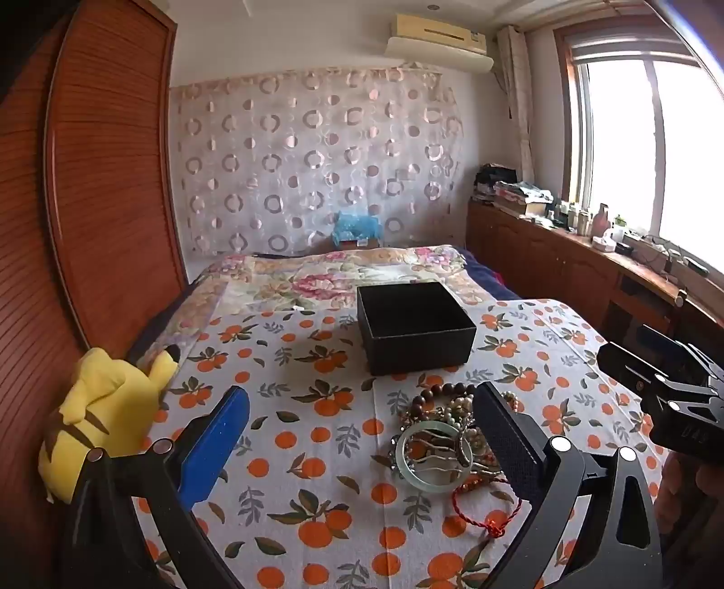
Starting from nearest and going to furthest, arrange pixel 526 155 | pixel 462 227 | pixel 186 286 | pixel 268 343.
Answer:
pixel 268 343, pixel 186 286, pixel 526 155, pixel 462 227

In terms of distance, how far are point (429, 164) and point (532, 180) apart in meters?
0.851

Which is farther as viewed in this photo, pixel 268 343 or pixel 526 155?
pixel 526 155

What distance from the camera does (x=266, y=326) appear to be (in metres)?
0.412

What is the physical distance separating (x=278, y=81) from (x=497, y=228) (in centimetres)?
196.4

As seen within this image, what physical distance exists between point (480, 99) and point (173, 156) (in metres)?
2.538

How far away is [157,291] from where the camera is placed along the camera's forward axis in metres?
0.934

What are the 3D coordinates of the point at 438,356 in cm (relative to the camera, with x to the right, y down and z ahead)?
(9.1, 5.7, 31.8)

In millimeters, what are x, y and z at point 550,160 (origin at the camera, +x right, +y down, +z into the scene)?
(1418, -1114, 1522)

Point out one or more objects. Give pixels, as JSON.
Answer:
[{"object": "jade bangle", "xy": [430, 456]}]

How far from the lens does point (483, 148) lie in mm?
1925

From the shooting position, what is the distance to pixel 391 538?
159 mm

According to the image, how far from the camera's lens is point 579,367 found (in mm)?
307

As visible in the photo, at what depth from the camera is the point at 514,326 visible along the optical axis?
404 mm

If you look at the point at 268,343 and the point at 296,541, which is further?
the point at 268,343

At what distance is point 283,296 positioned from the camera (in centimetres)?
111.8

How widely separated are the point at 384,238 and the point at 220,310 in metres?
1.546

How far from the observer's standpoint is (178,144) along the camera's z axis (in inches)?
59.80
